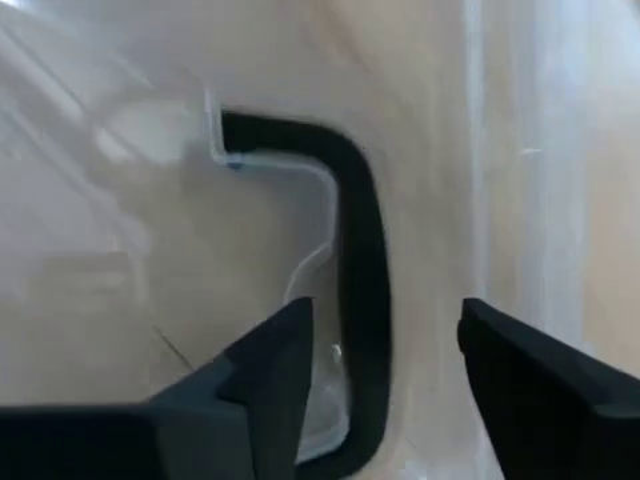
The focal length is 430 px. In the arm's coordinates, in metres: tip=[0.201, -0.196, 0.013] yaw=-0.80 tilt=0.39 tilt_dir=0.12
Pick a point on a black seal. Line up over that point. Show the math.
Black seal: at (362, 268)
Going straight down, the gripper lands at: (366, 299)
Gap right in the picture: about -0.001 m
Gap up in the picture: about 0.009 m
Picture right, in the arm's axes = (cos(yaw), sin(yaw)) = (cos(-0.80), sin(-0.80)) = (0.697, -0.717)
Picture up, in the arm's axes = (-sin(yaw), cos(yaw)) = (0.717, 0.697)
Move = gap right * picture right + gap up * picture up = -0.001 * (0.697, -0.717) + 0.009 * (0.717, 0.697) = (0.006, 0.007) m
Target = tip + move = (0.201, -0.196) + (0.006, 0.007) = (0.207, -0.189) m
Distance to move = sqrt(0.006^2 + 0.007^2) = 0.009 m
Lined up to begin with (within 0.02 m)? 0.009 < 0.02, so yes
